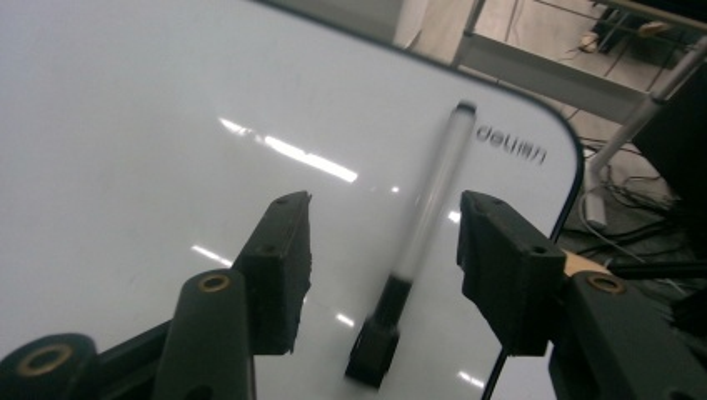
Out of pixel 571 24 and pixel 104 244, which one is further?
pixel 571 24

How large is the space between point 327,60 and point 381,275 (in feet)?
0.32

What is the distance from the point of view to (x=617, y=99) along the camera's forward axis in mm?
1466

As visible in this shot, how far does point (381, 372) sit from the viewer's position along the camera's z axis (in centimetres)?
14.5

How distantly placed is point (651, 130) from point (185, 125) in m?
1.97

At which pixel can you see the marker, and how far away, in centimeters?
(422, 242), 14.8 centimeters

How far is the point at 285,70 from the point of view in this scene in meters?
0.17

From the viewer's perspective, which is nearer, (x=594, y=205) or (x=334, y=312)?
(x=334, y=312)

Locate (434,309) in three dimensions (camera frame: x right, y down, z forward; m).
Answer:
(0.033, 0.045, 0.148)

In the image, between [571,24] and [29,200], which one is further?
[571,24]

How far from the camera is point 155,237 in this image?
0.547 ft

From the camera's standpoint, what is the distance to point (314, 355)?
0.15 meters

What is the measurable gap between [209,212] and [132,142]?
0.177 ft

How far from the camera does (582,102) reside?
1512mm

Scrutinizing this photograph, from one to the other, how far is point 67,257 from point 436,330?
175 millimetres

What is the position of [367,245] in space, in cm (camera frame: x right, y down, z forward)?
(0.6, 2.0, 15.4)

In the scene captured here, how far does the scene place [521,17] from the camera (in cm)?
197.7

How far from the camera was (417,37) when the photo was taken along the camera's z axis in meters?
2.03
